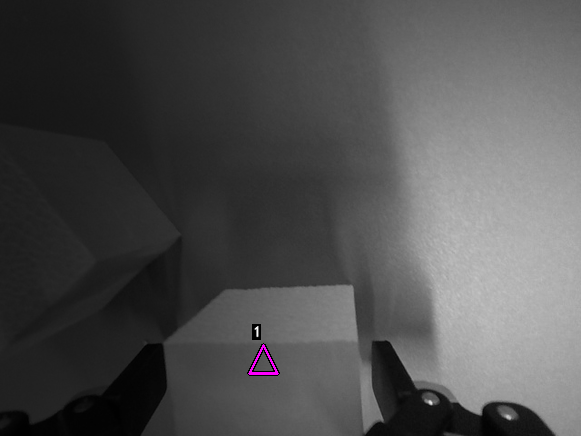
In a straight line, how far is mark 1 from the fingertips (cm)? 6.6 cm
